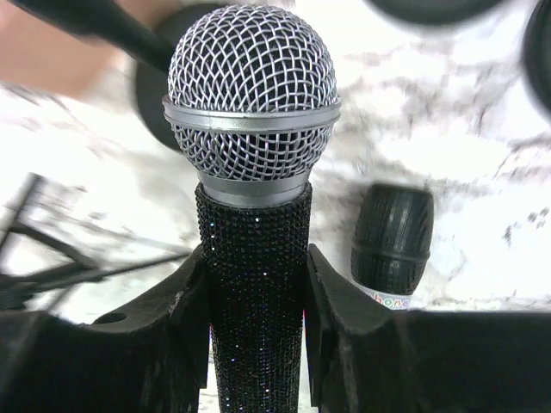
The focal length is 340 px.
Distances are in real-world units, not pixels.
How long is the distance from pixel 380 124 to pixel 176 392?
198 millimetres

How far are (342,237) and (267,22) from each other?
0.558 ft

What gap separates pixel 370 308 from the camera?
0.078 m

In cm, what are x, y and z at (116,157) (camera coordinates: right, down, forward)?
(-13.0, -4.1, 27.0)

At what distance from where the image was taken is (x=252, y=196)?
0.097 m

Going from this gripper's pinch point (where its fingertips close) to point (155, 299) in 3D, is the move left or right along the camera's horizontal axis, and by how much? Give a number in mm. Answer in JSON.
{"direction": "left", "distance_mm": 26}

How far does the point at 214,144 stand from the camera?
0.087 metres

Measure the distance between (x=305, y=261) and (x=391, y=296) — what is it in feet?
0.318

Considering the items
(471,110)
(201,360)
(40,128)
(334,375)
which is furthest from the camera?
(40,128)

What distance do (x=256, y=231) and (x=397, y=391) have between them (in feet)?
0.221

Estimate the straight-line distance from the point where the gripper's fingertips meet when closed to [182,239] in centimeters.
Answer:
13.3

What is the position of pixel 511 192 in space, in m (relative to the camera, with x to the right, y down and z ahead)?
(0.145, -0.010, 0.206)

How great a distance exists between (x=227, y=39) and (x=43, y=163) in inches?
11.02

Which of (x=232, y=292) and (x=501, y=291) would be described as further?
(x=501, y=291)

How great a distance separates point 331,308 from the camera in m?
0.078

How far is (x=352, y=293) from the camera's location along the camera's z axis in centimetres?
9.0

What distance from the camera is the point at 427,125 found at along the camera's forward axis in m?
0.214

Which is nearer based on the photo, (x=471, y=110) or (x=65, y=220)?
(x=471, y=110)

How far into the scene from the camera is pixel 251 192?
0.096 metres

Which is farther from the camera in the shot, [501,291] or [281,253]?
[501,291]

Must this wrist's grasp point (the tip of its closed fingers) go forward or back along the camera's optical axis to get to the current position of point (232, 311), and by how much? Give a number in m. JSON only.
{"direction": "back", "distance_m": 0.038}

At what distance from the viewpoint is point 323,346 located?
71 millimetres

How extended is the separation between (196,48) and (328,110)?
0.122 ft

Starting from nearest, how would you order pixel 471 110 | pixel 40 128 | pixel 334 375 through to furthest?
pixel 334 375
pixel 471 110
pixel 40 128

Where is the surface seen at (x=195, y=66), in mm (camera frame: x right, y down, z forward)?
(-21, -36, 85)

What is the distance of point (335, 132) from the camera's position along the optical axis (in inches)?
8.98

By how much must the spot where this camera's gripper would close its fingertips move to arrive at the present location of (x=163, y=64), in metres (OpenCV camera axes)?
(-0.060, -0.102, 0.043)
